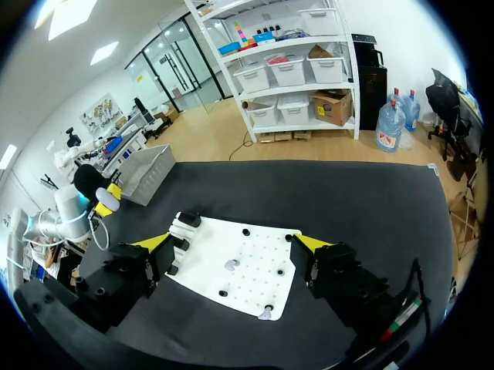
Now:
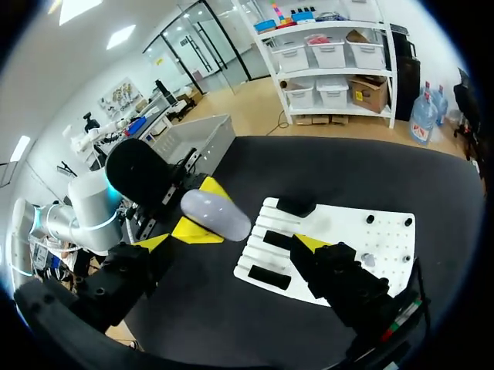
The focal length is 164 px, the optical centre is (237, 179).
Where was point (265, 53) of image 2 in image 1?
[228, 75]
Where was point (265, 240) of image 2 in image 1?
hidden
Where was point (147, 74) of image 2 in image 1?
[127, 90]
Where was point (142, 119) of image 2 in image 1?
[118, 139]
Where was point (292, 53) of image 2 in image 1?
[252, 74]
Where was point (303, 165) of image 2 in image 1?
[211, 186]
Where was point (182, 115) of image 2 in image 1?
[158, 133]
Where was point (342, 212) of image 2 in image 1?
[225, 225]
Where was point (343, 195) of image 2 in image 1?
[231, 211]
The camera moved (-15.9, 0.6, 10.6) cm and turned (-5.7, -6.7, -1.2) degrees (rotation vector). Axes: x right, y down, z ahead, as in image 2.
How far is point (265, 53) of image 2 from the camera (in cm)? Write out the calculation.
Same point in image 1: (228, 75)
Lens distortion: too large to triangulate
Estimated depth ≈ 108.4 cm
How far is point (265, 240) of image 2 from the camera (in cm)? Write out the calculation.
Same point in image 1: hidden, so can't triangulate
Estimated depth ≈ 23.6 cm
